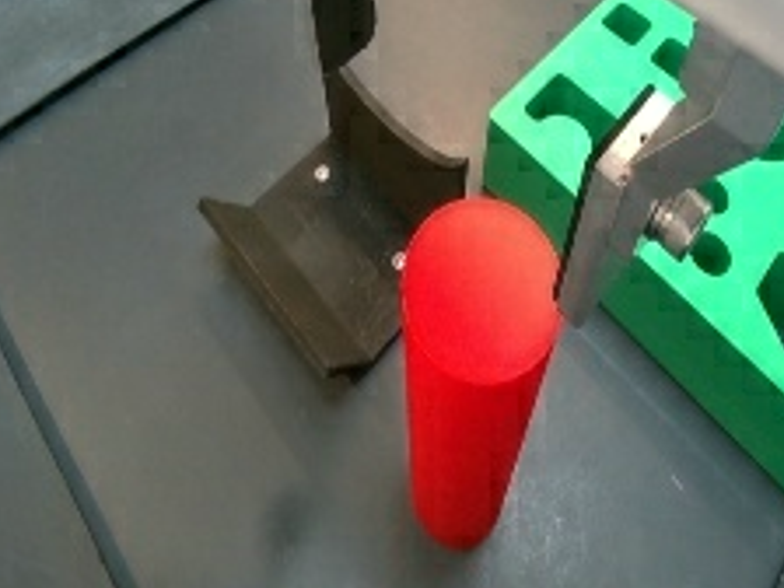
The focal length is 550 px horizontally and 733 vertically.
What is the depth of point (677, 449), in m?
0.296
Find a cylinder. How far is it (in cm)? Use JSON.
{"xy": [474, 369], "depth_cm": 15.3}
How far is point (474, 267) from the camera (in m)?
0.168
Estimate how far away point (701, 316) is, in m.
0.276
